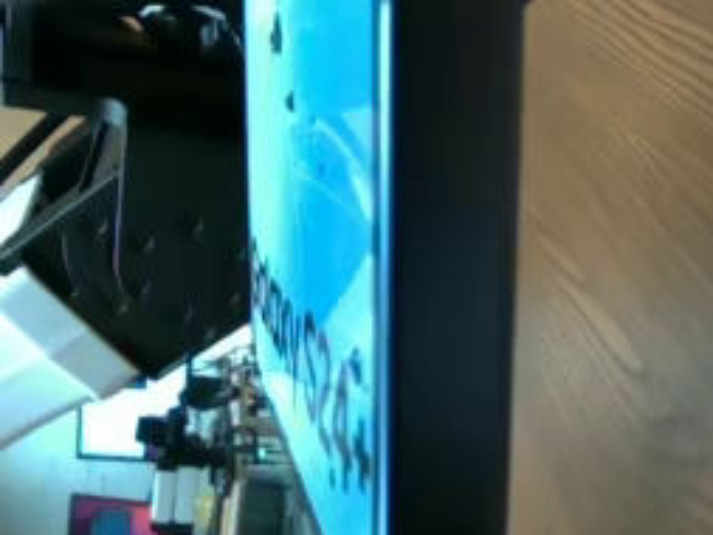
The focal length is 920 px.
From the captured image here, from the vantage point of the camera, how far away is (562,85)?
622 mm

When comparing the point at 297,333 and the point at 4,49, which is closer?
the point at 297,333

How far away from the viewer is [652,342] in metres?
0.471

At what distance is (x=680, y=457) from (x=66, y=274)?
12.31 inches

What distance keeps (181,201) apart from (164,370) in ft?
0.180

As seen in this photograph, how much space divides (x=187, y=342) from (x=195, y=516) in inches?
108.24

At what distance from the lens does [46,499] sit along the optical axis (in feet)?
11.072

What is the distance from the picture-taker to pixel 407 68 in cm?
4.8

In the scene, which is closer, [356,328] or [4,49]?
[356,328]

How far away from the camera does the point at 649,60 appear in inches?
20.05

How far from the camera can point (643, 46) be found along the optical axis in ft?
1.689

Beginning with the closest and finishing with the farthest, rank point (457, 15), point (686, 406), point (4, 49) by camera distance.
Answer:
1. point (457, 15)
2. point (4, 49)
3. point (686, 406)

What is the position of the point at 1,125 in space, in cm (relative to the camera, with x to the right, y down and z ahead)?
(-31.3, -12.5, 80.8)

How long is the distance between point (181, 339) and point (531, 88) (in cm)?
49.0

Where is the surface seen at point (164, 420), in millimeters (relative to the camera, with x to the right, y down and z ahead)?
(-594, 477, 2820)

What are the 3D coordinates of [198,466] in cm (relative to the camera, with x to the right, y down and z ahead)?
(-48.4, 61.1, 278.6)

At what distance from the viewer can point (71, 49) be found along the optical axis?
225 mm

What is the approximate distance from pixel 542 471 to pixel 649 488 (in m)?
0.135

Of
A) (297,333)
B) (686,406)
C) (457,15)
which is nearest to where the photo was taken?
(457,15)

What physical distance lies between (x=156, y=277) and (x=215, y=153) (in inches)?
1.45

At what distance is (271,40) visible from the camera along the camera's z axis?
0.282 ft

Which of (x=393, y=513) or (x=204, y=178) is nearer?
(x=393, y=513)

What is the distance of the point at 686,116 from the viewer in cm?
46.3
